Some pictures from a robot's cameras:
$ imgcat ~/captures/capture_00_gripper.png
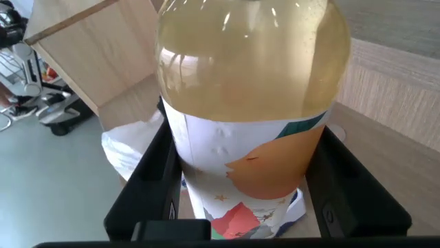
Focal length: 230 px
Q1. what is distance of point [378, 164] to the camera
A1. Roughly 36.7 cm

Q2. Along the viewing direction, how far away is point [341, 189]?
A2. Roughly 7.4 cm

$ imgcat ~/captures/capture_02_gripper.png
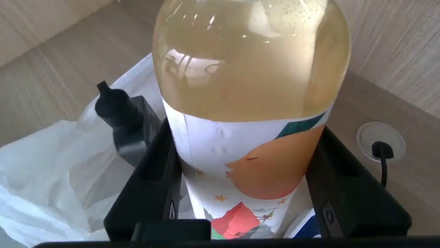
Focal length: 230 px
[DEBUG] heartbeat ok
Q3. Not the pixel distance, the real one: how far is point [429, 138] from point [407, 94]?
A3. Roughly 6.0 cm

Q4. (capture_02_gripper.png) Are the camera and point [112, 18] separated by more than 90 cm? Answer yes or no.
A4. No

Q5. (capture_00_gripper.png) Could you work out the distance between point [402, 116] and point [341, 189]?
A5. Roughly 36.4 cm

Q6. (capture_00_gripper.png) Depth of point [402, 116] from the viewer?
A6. Roughly 34.3 cm

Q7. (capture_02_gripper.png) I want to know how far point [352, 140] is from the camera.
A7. Roughly 28.9 cm

